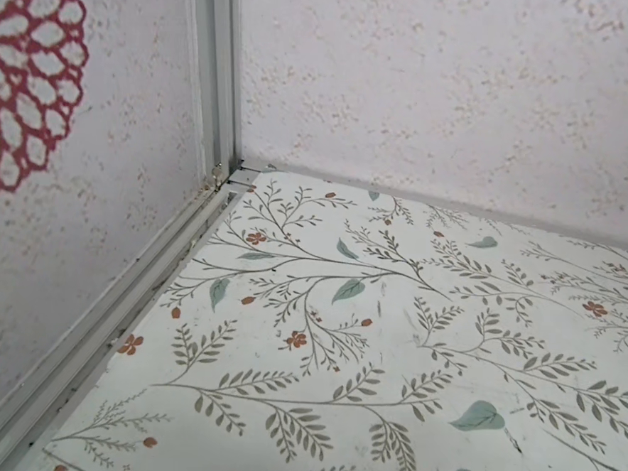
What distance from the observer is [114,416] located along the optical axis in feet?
0.85

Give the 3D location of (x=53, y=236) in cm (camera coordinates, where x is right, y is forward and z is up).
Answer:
(-18.4, 32.9, -0.1)

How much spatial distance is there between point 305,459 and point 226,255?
0.561 feet

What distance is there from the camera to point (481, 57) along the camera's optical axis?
1.378 feet

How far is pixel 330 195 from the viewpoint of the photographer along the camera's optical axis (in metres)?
0.45

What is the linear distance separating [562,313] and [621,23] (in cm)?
21.6

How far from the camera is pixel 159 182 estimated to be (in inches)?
17.49

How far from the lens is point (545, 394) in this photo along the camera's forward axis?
294mm

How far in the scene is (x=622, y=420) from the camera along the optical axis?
0.28 meters

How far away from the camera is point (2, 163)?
278mm

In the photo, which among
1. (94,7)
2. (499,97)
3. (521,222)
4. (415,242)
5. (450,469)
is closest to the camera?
(450,469)

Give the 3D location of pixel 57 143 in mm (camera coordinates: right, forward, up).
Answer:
(-174, 316, 58)

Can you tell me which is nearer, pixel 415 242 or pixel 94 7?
pixel 94 7

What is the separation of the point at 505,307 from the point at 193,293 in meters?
0.23

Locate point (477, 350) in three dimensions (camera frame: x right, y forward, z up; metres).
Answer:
(0.106, 0.318, -0.072)

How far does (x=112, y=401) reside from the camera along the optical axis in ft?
0.88

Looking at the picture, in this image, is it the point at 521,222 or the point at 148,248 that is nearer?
the point at 148,248

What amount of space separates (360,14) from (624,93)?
0.23 m

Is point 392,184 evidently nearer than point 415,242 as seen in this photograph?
No

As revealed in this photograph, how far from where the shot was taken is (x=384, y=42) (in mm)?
438

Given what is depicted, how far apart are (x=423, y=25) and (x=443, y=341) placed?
0.26 m

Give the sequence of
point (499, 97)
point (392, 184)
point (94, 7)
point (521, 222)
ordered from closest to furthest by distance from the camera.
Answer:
point (94, 7) → point (499, 97) → point (521, 222) → point (392, 184)

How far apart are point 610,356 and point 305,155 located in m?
0.33
